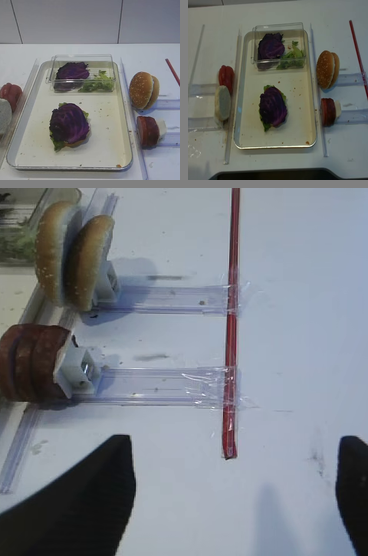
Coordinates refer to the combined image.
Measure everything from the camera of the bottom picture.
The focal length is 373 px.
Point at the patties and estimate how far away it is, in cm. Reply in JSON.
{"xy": [31, 360], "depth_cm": 28.4}
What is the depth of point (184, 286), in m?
0.414
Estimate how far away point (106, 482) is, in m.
0.097
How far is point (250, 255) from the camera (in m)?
0.447
